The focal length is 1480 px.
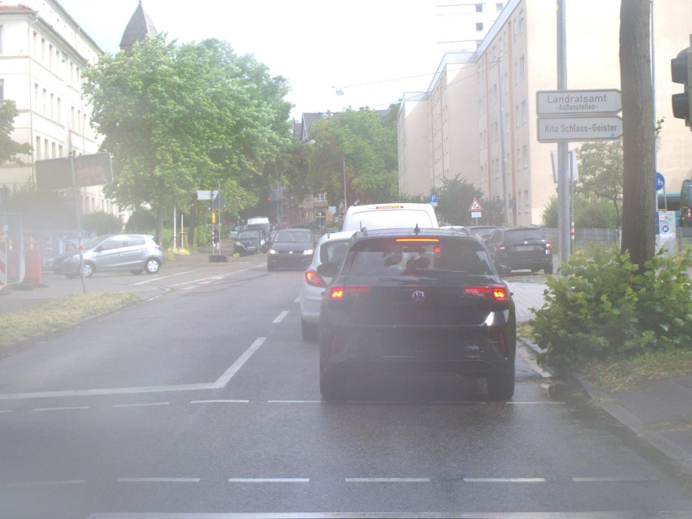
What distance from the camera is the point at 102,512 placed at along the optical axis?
8208mm

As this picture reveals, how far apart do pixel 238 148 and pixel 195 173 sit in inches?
160

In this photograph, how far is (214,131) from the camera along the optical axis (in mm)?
70057

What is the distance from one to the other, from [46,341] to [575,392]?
384 inches

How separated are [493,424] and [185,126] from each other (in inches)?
2317

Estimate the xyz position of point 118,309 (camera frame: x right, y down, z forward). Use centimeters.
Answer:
(-443, 96, 2890)

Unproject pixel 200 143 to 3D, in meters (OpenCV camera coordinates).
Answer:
(-6.83, -5.41, 69.88)

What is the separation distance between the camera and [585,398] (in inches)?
577

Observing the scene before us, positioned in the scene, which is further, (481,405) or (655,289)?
(655,289)

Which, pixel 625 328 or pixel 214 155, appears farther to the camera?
pixel 214 155

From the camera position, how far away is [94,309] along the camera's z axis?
2828 centimetres

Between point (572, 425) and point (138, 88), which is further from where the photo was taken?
point (138, 88)

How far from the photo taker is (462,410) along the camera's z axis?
12.7m

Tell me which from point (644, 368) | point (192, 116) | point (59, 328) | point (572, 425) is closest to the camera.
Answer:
point (572, 425)

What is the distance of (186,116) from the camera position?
229ft

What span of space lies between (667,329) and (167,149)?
189ft

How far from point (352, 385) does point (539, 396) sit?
1622mm

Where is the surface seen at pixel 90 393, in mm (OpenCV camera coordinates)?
(-2547, 1323, 14807)

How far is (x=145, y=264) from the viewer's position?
51.8 meters

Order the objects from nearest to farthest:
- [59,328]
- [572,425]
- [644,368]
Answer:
[572,425], [644,368], [59,328]

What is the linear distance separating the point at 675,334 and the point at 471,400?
3034 mm

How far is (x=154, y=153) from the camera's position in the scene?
233 ft

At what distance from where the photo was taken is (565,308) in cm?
1503
